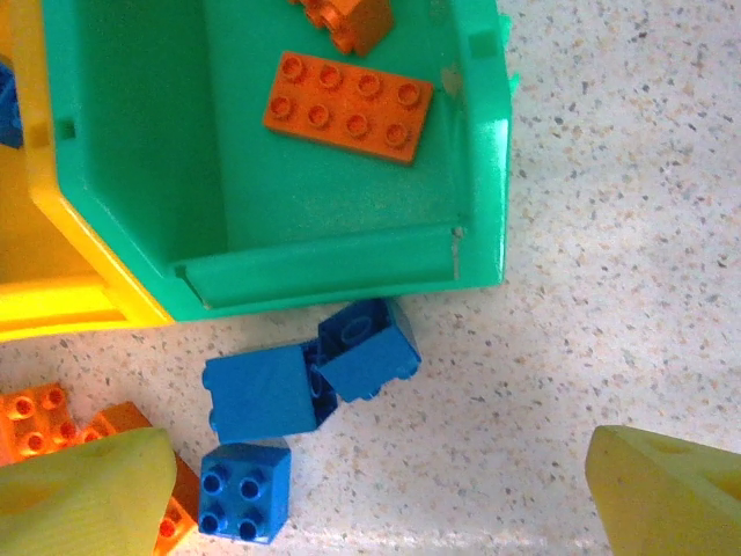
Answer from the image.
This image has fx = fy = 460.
Query: Is the orange brick seen at [332, 103] within 2.8 centimetres of the gripper's line of approach? Reply YES or NO.
Result: NO
Query: What lateral and vertical jog brings the TCP onto the line toward the side-lying blue lego seen at [12, 132] in centimeters? Answer in a sentence.
Result: Centering the claw on the side-lying blue lego seen at [12, 132] means moving it 16.3 centimetres to the left and 4.4 centimetres up.
Query: Where is the blue brick seen at [269, 393] left-right relative to the gripper fingers, and how far in centimeters? Answer in a sentence.
Result: Laterally, the blue brick seen at [269, 393] lies away from the gripper tips by 3.9 centimetres to the left.
Query: How far does the TCP still need to travel forward to reach the level of the side-lying blue lego seen at [12, 132] in centimeters? Answer in a sentence.
Result: The forward offset of the side-lying blue lego seen at [12, 132] from the gripper's fingertips along the tool axis is 14.0 centimetres.
